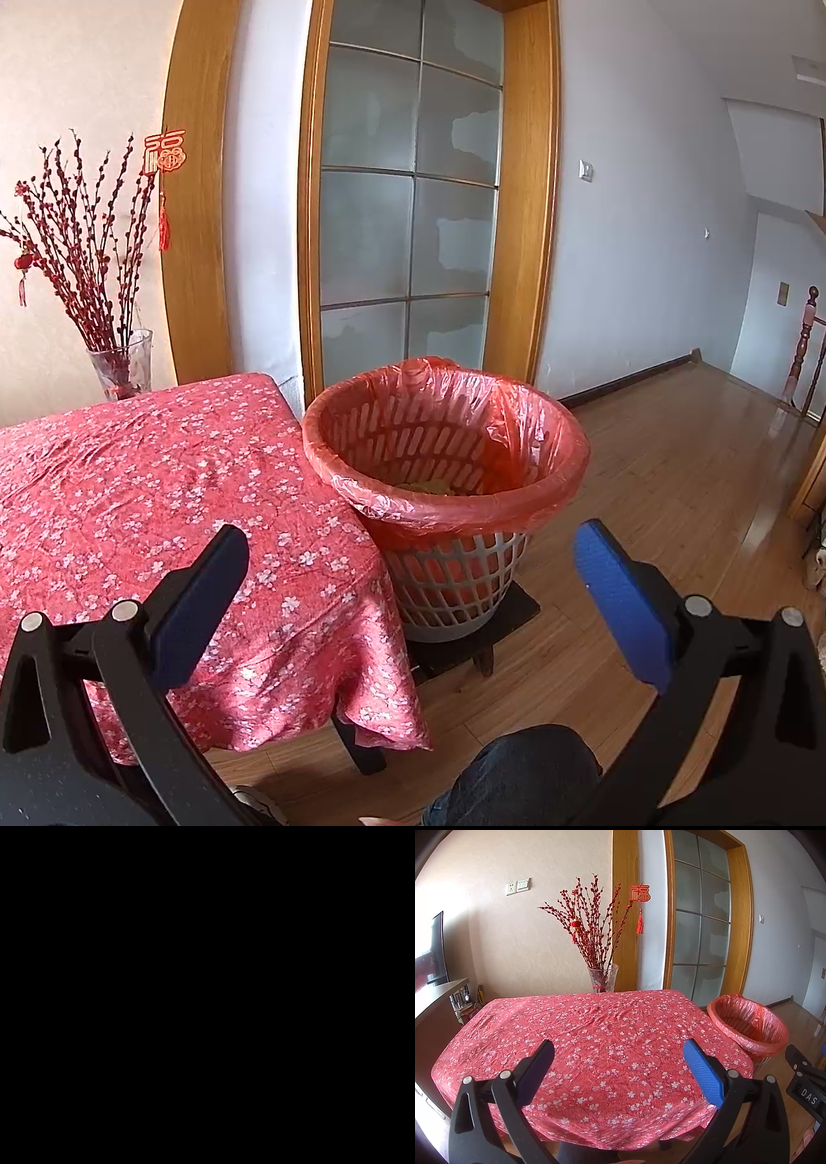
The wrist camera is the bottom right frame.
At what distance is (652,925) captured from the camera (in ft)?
2.997

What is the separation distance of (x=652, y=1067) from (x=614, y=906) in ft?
2.850

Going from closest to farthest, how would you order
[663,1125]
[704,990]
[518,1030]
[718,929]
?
[663,1125]
[518,1030]
[718,929]
[704,990]

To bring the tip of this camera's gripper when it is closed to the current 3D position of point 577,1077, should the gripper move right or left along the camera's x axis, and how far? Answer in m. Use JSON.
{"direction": "left", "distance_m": 0.063}

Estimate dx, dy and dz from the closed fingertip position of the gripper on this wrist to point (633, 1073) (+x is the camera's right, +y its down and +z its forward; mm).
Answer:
(22, 80, 92)

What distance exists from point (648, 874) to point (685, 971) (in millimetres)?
983

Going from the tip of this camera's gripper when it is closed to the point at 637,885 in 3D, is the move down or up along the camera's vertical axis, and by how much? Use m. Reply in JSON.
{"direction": "up", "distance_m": 0.411}

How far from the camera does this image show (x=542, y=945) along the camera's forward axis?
0.841 m

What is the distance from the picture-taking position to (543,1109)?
5.79 inches

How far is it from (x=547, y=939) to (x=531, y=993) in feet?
1.239

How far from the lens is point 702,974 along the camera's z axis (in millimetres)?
1496

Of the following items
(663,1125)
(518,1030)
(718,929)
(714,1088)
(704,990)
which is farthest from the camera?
(704,990)

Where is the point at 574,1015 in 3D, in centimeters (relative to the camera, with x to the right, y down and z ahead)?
(-10.9, 4.3, 37.8)

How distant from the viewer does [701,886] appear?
108.3cm

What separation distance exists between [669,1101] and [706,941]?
1592 mm

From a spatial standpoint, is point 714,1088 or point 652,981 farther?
point 652,981

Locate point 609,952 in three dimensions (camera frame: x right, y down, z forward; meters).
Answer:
(-0.063, -0.275, 0.932)

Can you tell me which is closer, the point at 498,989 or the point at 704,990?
the point at 498,989

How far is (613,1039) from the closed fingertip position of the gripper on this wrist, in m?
0.174

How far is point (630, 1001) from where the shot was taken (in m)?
0.454

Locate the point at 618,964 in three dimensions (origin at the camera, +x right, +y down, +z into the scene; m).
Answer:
(-0.001, -0.206, 0.966)

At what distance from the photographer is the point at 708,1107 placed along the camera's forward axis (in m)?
0.158

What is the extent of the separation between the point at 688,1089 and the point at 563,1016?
31.2 cm

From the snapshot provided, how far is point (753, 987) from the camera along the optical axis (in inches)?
54.05

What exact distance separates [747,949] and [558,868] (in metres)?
1.721

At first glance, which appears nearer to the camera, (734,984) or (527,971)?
(527,971)

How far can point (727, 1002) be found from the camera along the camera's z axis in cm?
44.2
